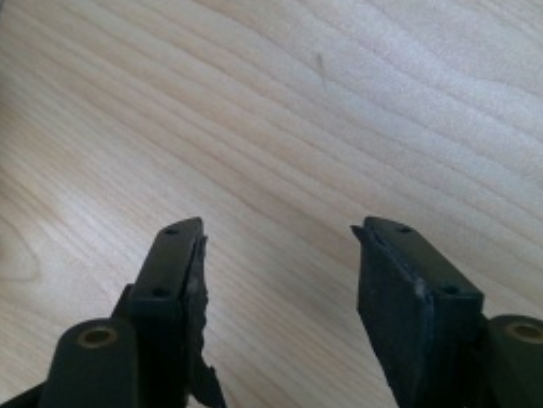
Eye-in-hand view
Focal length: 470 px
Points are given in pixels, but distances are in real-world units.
The spot at pixel (305,37) and the spot at pixel (389,351) sit about 10 cm from each other.
The spot at pixel (533,104) lies at a distance from the spot at pixel (157,69) of about 11 cm.
The actual distance between the spot at pixel (350,5) and the spot at pixel (488,361) is close to 11 cm.
The spot at pixel (533,104) has a depth from the camera of 14 cm.
Between the spot at pixel (228,104) and the spot at pixel (389,351), the object deeper in the scene is the spot at pixel (228,104).
Seen from the camera, the spot at pixel (350,5) lies at a depth of 14 cm.
